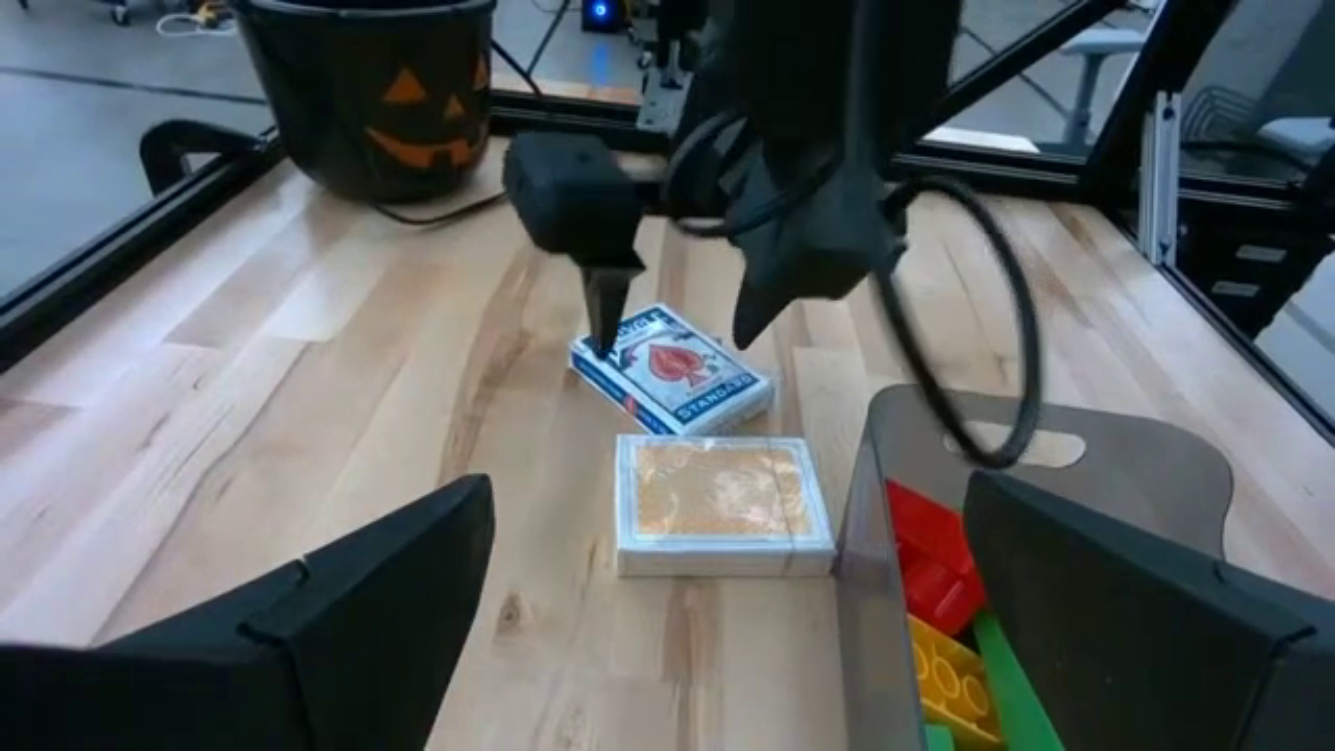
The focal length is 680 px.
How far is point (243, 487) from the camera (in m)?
0.295
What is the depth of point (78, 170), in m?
2.137
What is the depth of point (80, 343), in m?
0.353
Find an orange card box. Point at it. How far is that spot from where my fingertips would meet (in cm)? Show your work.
Where the fingertips would meet: at (736, 499), depth ≈ 11.0 cm
Orange card box: at (720, 501), depth ≈ 29.7 cm
Forward = object depth − fingertip depth = 29.7 − 11.0 = 18.7 cm
Right of the fingertips ≈ 1.1 cm
Down from the fingertips ≈ 3.4 cm
Distance = √(forward² + right² + down²) = √(18.7² + 1.1² + 3.4²) = 19.0 cm
